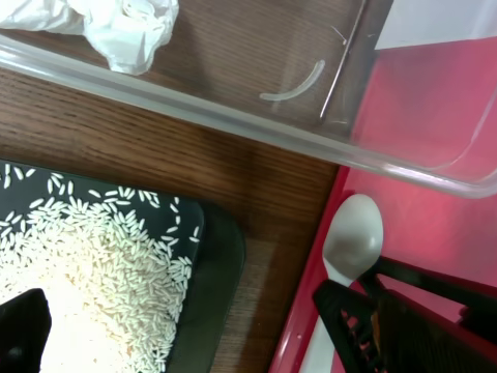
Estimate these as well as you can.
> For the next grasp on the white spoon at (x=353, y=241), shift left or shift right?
Hmm, right.
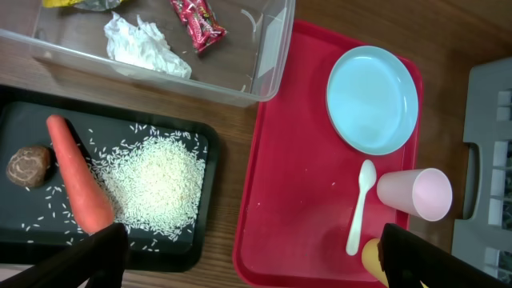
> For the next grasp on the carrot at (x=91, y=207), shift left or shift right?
Hmm, left.
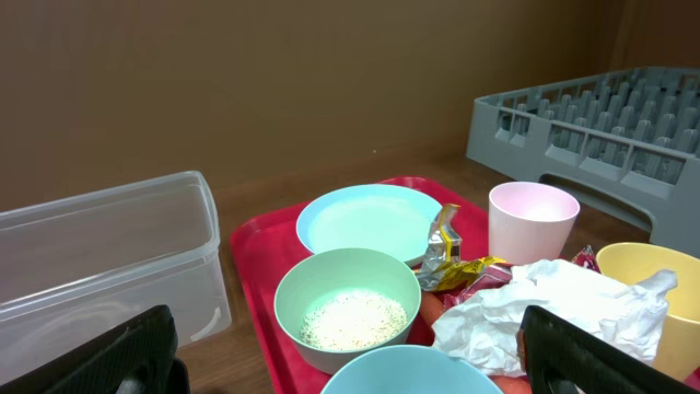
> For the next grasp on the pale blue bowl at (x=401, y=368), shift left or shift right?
Hmm, right.
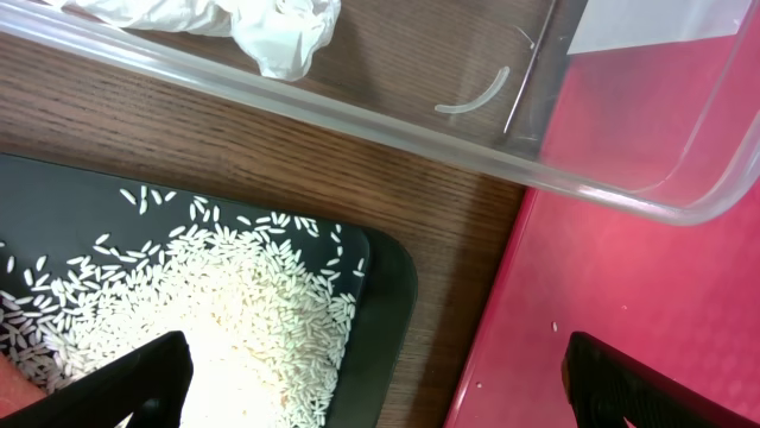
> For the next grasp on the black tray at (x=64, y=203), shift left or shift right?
Hmm, left.
